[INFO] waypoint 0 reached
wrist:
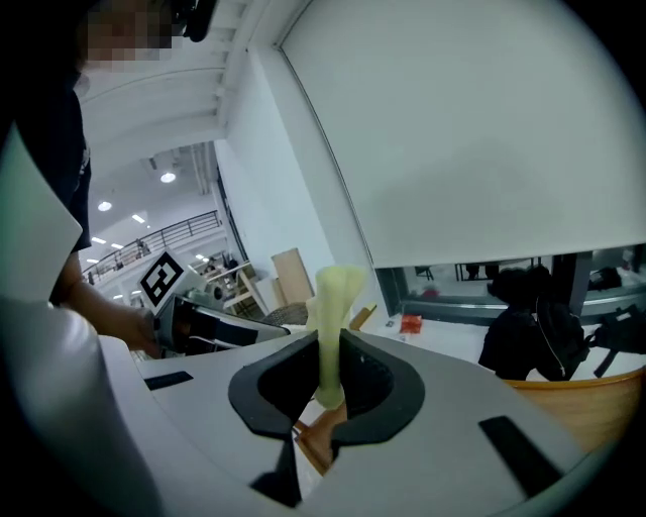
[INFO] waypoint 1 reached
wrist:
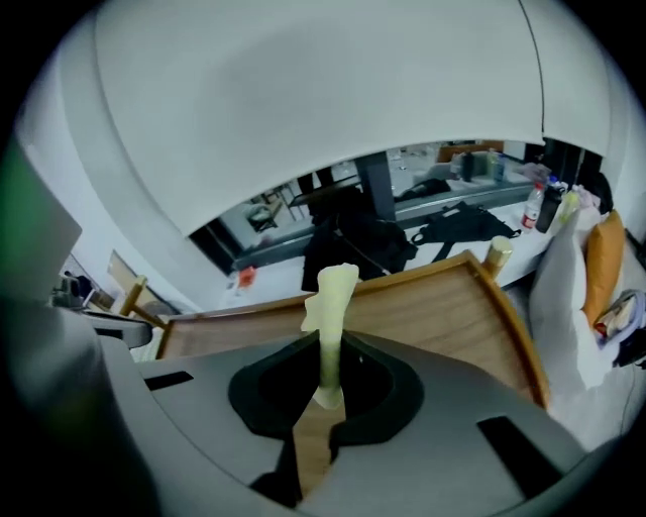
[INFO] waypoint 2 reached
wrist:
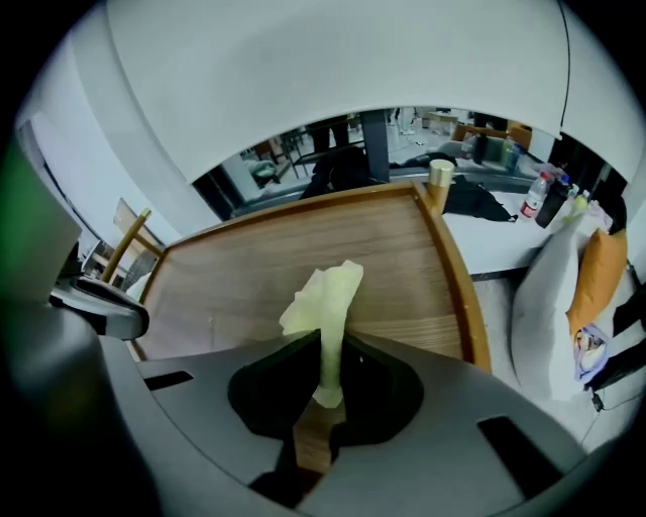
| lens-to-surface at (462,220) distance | 18 in |
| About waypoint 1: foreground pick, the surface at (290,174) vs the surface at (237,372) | The surface at (237,372) |
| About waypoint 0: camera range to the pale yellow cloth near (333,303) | 4 in |
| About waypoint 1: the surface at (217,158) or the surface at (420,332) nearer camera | The surface at (420,332) |
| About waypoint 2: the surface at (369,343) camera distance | 3 in |
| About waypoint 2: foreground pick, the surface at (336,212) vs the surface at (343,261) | The surface at (343,261) |
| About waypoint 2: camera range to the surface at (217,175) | 29 in |
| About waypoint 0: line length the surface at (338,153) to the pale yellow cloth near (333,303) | 31 in |
